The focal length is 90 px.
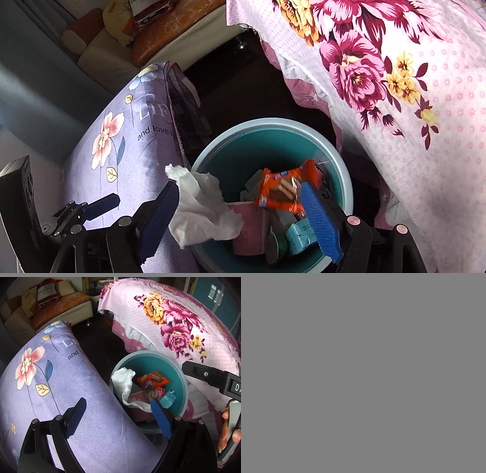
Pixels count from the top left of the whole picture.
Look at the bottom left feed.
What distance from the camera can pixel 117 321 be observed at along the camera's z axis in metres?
0.519

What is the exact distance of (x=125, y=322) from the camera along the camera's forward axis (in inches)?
17.15

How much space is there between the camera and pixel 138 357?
0.277m

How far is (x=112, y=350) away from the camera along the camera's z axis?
875 millimetres

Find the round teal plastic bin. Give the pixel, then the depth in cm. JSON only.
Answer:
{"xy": [184, 385], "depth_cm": 22.8}

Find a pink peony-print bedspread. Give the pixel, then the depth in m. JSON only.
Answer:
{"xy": [173, 326], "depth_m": 0.256}

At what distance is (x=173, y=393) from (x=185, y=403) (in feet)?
0.267

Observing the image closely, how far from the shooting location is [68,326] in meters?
0.354

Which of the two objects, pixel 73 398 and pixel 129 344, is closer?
pixel 73 398

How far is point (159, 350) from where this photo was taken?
1.228 feet

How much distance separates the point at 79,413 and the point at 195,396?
0.472 meters

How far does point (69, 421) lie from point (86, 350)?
0.909 m

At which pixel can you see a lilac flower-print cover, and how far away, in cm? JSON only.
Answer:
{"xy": [67, 382], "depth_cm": 17.1}

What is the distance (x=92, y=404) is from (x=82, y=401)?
0.197 ft

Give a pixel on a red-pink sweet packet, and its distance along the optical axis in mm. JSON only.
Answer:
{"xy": [158, 392], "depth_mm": 323}

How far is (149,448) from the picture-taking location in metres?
0.121

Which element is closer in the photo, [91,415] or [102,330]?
[91,415]

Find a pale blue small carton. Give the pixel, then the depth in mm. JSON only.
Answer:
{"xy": [167, 399], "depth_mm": 243}

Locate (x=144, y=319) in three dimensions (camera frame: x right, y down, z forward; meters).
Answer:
(0.116, -0.243, 0.339)

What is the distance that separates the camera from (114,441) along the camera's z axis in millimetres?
128

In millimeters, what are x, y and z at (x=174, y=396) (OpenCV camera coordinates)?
(184, 72, 256)

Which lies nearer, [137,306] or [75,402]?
[75,402]
